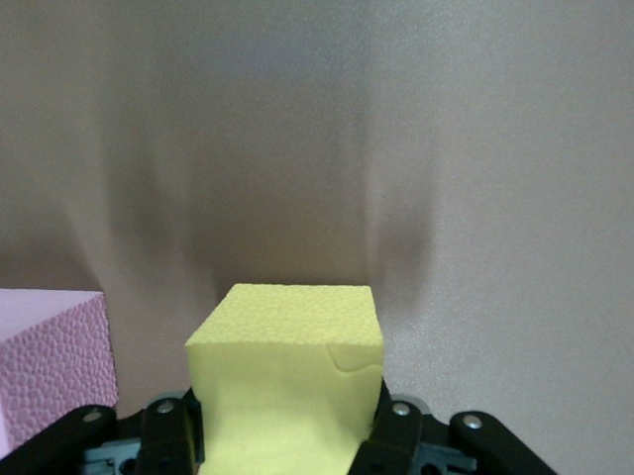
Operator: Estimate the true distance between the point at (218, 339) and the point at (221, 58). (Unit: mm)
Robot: The 3D distance between the point at (218, 339) and the point at (221, 58) comes to 115 millimeters.
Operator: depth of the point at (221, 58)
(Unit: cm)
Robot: The depth of the point at (221, 58) is 15.8 centimeters.
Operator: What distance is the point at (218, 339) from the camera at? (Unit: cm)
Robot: Measured from the camera, the point at (218, 339) is 11.5 centimeters away.
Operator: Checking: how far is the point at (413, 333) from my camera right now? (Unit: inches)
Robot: The distance from the camera to the point at (413, 333) is 6.9 inches.
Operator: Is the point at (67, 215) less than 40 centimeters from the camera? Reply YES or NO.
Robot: YES
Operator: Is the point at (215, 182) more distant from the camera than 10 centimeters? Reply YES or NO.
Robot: YES
